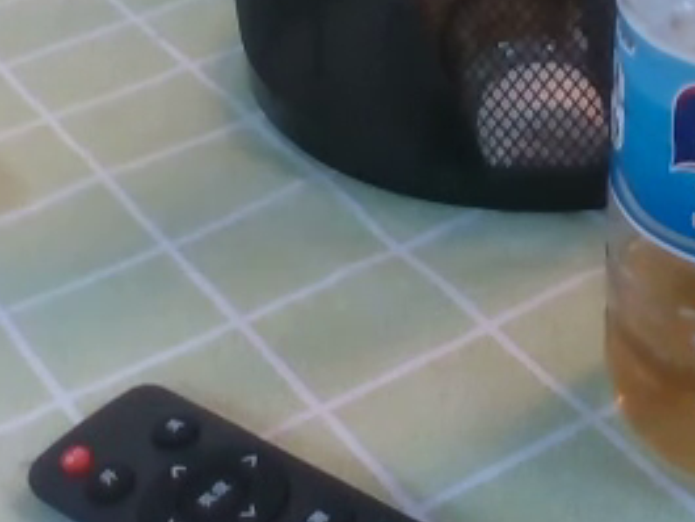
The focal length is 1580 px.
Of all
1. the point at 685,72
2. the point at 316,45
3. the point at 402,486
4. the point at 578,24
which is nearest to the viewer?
the point at 685,72

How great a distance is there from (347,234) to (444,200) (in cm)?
2.8

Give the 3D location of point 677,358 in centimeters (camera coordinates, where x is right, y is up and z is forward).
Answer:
(6.6, -2.0, 32.0)

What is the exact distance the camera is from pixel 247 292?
1.336 ft

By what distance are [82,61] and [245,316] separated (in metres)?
0.147

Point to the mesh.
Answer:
(502, 45)

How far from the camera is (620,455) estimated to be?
0.349m

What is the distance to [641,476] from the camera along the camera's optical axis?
34.4 centimetres

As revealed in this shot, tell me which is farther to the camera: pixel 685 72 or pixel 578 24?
pixel 578 24

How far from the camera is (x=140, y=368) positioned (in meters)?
0.388

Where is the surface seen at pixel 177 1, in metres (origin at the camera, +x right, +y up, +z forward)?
(-0.058, 0.088, 0.536)

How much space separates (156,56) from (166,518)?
216 millimetres

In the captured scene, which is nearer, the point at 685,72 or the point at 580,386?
the point at 685,72

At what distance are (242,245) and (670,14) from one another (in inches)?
6.82

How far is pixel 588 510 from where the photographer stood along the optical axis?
33.7cm

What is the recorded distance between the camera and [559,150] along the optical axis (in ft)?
1.347

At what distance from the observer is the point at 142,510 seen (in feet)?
1.091

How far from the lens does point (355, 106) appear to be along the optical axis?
0.431 m
